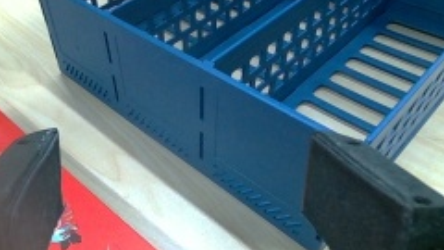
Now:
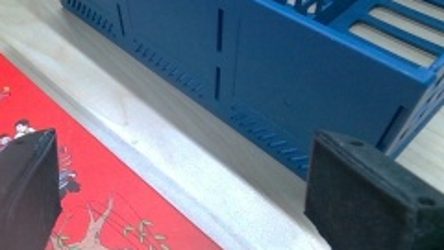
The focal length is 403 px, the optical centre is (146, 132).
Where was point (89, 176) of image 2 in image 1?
[89, 229]
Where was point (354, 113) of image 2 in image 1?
hidden
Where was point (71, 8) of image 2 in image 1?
[69, 74]
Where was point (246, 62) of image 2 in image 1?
[222, 128]
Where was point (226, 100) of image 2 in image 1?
[209, 160]
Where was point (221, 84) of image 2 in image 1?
[202, 145]
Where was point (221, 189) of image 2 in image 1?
[204, 238]
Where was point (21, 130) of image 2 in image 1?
hidden
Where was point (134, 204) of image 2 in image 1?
out of view
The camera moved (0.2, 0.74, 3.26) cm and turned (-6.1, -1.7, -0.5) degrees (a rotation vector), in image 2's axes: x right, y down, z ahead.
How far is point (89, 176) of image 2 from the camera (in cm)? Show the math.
In image 1: (89, 229)
Lens distortion: small
With the camera's turn undone = (89, 229) rotated by (6.1, 1.7, 0.5) degrees = (102, 184)
Parallax in x = 102 - 89 = 13 px
Pixels from centre = 102 - 146 = -44 px
Depth = (focal length · move right - pixels from centre · move ahead) / parallax = (403 · 0.2 - (-44) · 3.26) / 13 = (80.6 - (-143.44)) / 13 = 224.04 / 13 = 17.2 cm
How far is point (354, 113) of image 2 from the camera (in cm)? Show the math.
In image 1: hidden, so can't triangulate
Depth ≈ 15.5 cm
